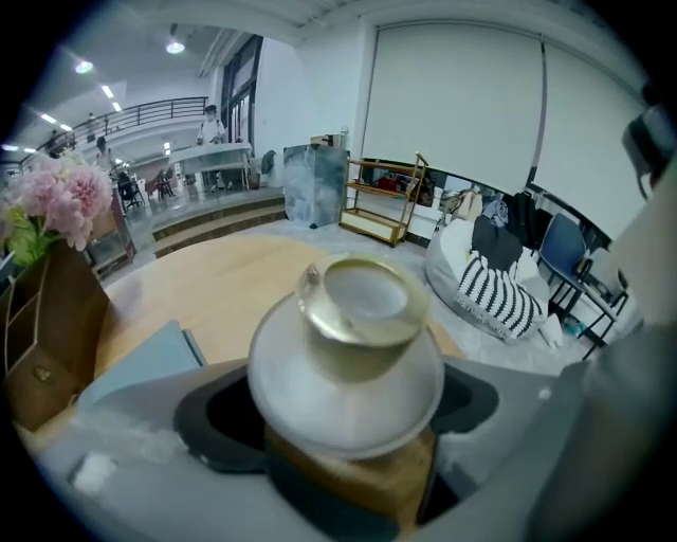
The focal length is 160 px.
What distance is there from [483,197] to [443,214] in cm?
43.2

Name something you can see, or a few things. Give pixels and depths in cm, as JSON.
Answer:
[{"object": "round knob", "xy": [355, 301], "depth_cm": 6.8}]

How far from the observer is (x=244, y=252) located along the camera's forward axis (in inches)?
8.35

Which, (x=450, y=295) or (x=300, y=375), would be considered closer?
(x=300, y=375)

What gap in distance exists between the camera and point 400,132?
119.8cm

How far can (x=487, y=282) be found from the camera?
2.228 feet

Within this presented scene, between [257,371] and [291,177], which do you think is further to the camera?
[291,177]

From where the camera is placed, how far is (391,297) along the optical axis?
0.07 metres

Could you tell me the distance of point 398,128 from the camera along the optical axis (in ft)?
3.89

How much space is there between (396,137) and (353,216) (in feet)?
3.04

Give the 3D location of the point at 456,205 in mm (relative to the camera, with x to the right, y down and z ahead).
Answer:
(952, -571, 1116)

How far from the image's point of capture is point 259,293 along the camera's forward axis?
0.16 m

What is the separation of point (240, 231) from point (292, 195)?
63.5 centimetres

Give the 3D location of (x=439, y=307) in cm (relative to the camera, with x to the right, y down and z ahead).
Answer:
(55.3, 19.3, 82.3)

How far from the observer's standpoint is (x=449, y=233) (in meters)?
0.93

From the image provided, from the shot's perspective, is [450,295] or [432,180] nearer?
[450,295]

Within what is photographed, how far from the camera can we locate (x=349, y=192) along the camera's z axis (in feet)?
5.45

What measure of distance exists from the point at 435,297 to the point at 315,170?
135.6 centimetres
